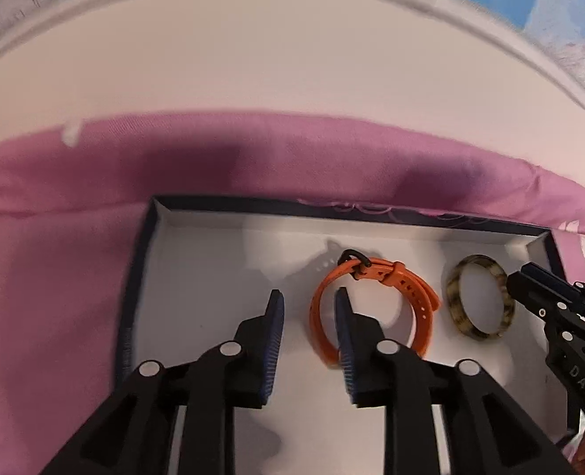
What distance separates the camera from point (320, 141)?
0.568 feet

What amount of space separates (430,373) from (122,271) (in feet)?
0.539

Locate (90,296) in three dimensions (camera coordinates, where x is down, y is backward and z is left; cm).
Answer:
(3.7, -13.2, 12.6)

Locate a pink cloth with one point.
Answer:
(41,297)

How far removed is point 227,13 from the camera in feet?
0.371

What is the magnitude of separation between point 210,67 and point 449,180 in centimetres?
19.9

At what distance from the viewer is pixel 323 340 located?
0.416 ft

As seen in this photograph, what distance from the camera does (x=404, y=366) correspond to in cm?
6.7

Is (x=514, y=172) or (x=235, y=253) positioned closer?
(x=235, y=253)

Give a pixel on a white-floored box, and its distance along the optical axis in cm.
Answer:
(200, 278), 14.2 cm

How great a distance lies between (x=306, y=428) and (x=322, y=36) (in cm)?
21.6

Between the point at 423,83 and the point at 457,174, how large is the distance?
0.082m

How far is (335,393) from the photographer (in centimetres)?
12.2

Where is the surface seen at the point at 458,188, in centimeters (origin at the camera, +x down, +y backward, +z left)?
(-4.1, -19.9, -14.2)

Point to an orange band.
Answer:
(423, 319)

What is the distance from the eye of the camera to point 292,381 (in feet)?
0.405

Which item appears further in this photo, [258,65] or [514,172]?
[514,172]

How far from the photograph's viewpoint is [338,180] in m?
0.193

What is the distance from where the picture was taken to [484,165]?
0.186m

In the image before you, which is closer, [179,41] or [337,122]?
[179,41]
